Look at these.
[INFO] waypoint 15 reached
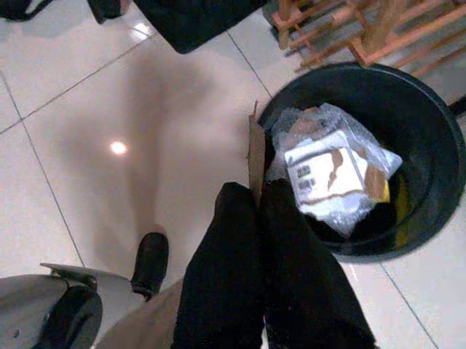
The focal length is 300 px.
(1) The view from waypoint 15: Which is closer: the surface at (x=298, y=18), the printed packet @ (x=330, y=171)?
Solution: printed packet @ (x=330, y=171)
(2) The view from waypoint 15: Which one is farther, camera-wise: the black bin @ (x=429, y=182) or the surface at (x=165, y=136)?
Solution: surface at (x=165, y=136)
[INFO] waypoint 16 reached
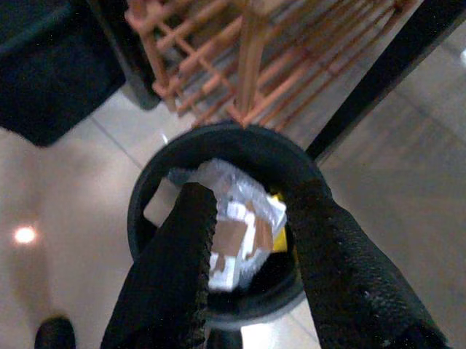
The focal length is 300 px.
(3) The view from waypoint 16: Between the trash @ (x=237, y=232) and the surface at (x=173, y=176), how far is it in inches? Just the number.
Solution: 4.9
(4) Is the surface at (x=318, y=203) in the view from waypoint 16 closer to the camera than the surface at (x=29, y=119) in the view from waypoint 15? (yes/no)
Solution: yes
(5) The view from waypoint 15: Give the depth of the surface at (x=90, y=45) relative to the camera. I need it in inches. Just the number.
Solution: 29.8
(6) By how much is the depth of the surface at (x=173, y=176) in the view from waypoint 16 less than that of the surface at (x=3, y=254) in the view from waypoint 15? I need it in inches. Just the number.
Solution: 10.2
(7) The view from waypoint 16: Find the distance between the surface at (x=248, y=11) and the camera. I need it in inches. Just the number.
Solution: 8.6
